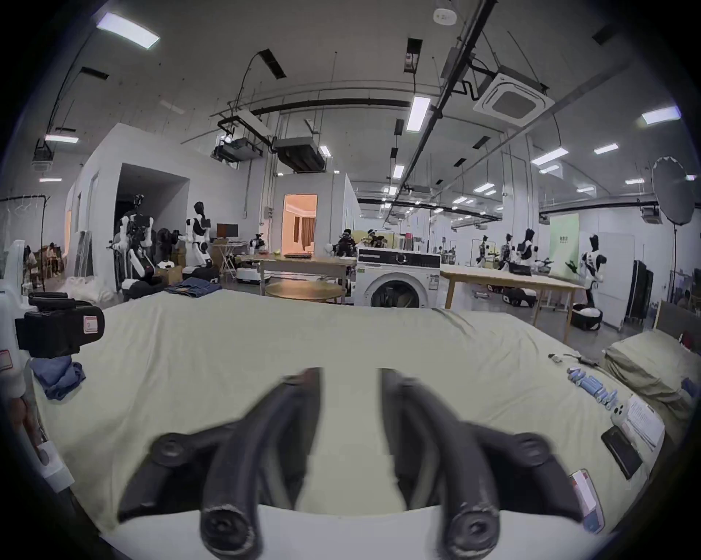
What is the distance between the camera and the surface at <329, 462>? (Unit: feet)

0.7 ft

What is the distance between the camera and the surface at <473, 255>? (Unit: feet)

21.8 ft

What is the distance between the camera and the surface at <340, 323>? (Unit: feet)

2.5 ft

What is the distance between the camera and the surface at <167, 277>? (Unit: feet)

7.2 ft

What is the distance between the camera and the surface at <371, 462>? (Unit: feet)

0.7 ft

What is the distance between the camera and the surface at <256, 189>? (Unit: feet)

17.9 ft

